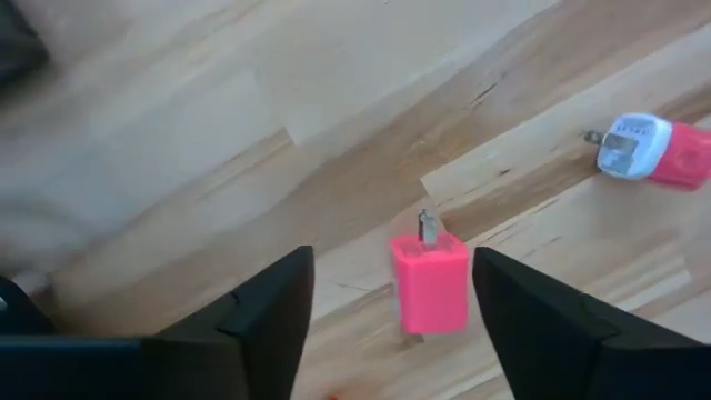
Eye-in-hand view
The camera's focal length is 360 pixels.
[request] Which side of the gripper, right or left, faces away from the pink-and-white block @ (651, 150) in the camera image?
[reply] left
[request] Facing the camera, which way do I nudge the pink-and-white block @ (651, 150) so it gets nearer the pink plug block @ (431, 282), my left or right?
[reply] right
